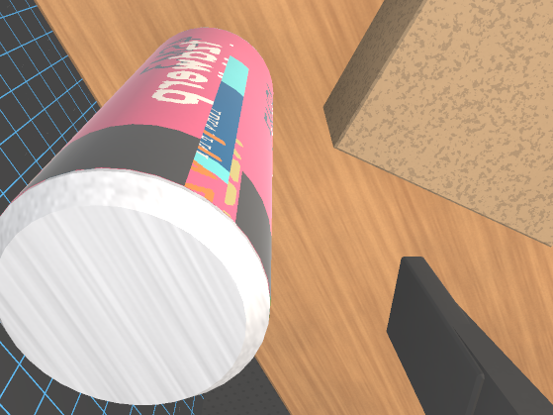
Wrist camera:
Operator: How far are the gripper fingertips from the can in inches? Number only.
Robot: 1.3
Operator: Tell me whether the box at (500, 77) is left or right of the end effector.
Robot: right
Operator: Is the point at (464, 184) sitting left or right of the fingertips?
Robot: right
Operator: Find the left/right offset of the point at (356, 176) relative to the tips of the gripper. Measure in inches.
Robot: right: 3.0
